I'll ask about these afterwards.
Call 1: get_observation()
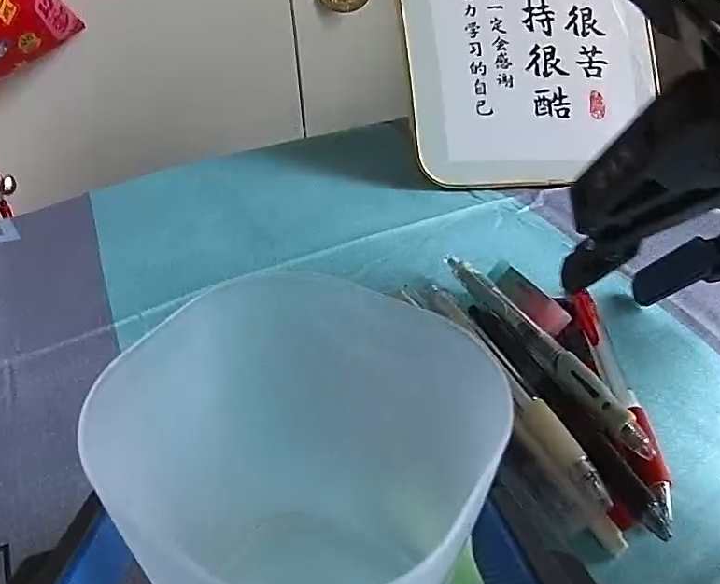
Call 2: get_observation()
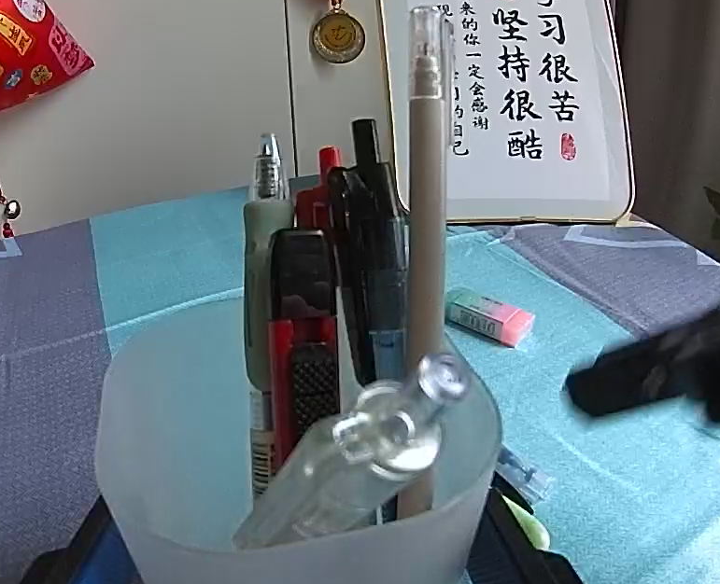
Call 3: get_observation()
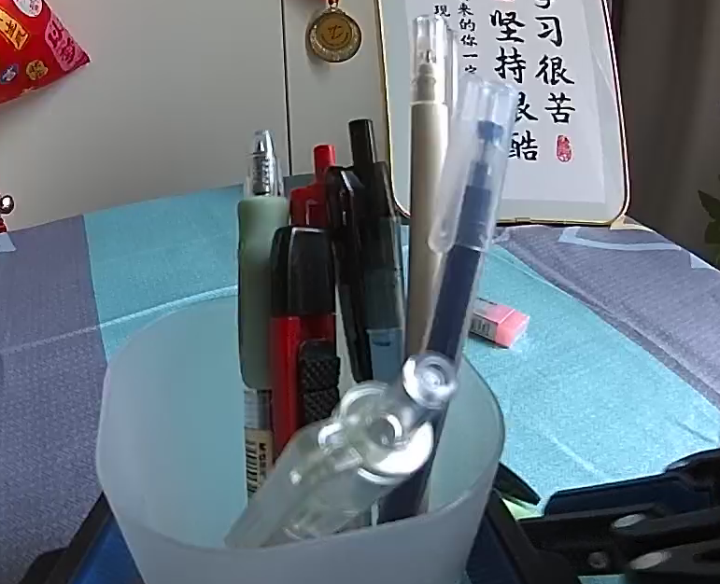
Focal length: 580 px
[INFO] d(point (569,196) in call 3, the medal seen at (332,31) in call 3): 0.38m
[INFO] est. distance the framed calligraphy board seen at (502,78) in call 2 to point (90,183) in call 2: 0.47m
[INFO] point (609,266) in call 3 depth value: 0.36m
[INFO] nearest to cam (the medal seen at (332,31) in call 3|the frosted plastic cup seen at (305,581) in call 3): the frosted plastic cup
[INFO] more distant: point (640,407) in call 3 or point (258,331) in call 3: point (640,407) in call 3
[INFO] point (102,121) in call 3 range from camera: 0.58m
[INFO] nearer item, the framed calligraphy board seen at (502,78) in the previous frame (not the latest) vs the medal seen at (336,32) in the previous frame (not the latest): the framed calligraphy board
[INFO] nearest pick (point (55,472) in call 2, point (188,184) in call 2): point (55,472) in call 2
